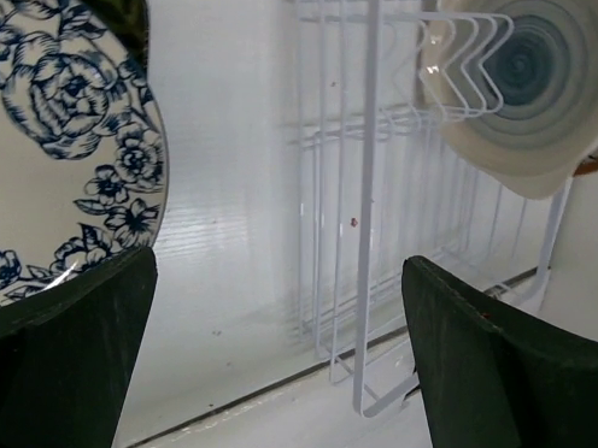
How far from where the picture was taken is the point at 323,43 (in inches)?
14.55

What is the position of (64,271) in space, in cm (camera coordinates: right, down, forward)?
(-13.6, 2.8, 27.4)

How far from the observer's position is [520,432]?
0.234 feet

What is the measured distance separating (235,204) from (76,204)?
0.132m

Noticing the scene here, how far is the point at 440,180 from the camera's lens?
0.555 m

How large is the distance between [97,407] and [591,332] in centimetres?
93.8

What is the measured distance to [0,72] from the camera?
0.751ft

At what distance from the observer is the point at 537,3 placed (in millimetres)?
354

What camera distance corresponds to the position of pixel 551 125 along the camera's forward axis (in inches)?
14.38

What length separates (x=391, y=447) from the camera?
70.5cm

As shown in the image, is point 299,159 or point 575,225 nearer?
point 299,159

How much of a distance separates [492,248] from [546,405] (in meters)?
0.690

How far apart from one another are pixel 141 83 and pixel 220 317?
0.216 m

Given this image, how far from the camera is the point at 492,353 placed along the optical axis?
8.1cm

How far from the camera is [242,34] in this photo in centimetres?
33.0

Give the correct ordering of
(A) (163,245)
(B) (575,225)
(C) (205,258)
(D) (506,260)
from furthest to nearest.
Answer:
(B) (575,225) → (D) (506,260) → (C) (205,258) → (A) (163,245)

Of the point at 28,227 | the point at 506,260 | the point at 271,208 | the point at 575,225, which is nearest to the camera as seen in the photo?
the point at 28,227

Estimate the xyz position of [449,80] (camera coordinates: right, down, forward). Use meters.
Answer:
(0.140, -0.135, 0.438)

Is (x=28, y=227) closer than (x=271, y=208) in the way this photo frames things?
Yes

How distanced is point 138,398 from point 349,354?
25.3 cm

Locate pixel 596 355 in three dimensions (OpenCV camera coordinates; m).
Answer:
(0.044, 0.020, 0.071)

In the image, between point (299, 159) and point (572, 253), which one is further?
point (572, 253)

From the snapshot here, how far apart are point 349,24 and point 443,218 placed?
29.0cm
